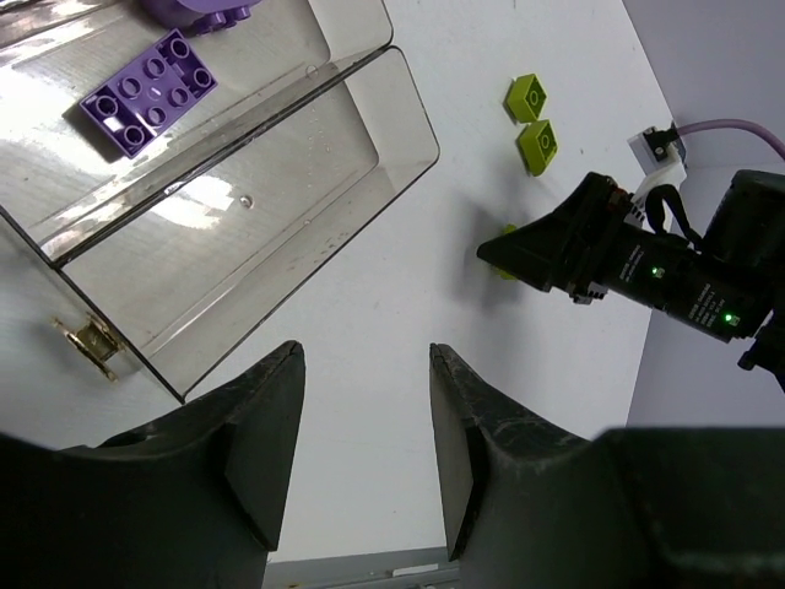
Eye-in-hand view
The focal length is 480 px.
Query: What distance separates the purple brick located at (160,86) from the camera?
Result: About 0.236 metres.
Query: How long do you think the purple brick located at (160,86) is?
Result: About 0.061 metres, I think.
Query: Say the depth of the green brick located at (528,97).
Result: Its depth is about 0.462 metres.
